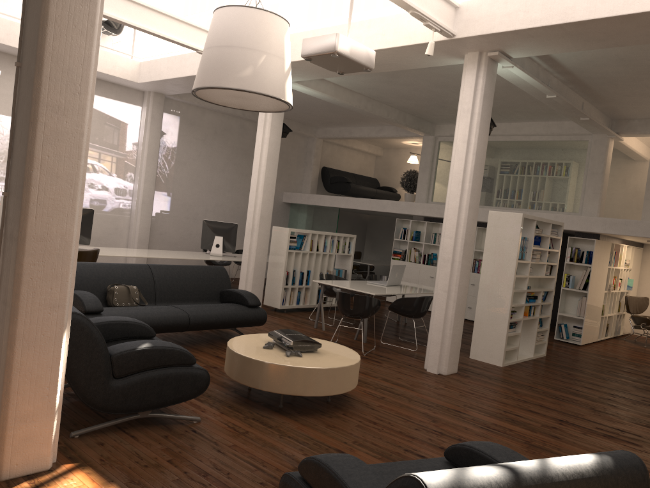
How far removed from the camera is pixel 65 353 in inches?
175

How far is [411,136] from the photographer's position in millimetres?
17096

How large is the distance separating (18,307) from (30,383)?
59 centimetres

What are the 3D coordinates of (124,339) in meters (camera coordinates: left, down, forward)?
(2.20, 1.05, 6.23)

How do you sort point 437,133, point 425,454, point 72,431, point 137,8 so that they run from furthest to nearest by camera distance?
1. point 437,133
2. point 137,8
3. point 425,454
4. point 72,431

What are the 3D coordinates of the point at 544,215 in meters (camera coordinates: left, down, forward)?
(-5.17, -0.68, 13.36)

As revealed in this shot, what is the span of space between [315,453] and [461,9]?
633cm

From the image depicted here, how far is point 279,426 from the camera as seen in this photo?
5.82 meters

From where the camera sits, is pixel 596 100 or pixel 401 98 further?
pixel 401 98

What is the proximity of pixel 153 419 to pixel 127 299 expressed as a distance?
10.3ft

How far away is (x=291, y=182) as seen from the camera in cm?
1954

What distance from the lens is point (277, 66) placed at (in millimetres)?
7333

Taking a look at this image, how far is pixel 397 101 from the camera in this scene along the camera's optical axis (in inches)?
555

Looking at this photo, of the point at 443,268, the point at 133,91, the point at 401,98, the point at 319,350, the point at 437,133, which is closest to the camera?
the point at 319,350

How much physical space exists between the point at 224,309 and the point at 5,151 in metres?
7.53

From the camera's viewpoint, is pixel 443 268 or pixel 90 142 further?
pixel 90 142

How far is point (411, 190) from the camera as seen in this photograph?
58.1 feet

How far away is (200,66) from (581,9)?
15.9ft

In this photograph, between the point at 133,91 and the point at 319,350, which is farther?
the point at 133,91

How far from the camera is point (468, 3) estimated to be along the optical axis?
8.03 meters

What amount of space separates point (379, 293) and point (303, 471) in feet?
23.6

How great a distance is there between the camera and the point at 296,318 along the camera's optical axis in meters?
12.2

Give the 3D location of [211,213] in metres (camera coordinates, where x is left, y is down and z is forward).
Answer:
(3.44, -0.91, 17.25)
